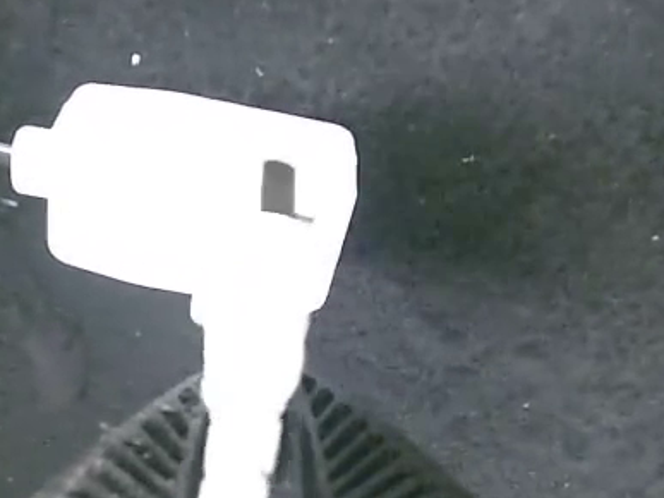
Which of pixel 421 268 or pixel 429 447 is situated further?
pixel 429 447

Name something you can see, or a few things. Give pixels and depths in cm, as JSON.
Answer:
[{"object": "white outlet socket", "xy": [187, 193], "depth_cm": 12.3}, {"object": "white two-prong plug", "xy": [234, 469], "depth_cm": 11.0}]

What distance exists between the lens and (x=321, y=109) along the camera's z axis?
13.4cm

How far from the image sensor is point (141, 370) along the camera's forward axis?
0.556 feet

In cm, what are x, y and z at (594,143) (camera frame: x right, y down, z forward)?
(4.5, -1.8, 13.7)

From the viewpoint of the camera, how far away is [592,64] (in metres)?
0.129

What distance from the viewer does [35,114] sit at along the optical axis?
13.4cm

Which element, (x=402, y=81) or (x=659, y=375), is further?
(x=659, y=375)

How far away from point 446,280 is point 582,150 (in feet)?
0.116

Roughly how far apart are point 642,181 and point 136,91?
0.089m

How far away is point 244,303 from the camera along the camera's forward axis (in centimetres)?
11.3

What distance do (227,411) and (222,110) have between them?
0.048 meters

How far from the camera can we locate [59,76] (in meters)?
0.130

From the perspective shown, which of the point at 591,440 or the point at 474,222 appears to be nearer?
the point at 474,222

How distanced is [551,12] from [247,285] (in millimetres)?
63

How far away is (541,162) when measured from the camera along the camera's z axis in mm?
140

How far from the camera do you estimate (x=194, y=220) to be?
125mm

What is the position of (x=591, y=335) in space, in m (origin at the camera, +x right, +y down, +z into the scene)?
(0.054, 0.018, 0.164)
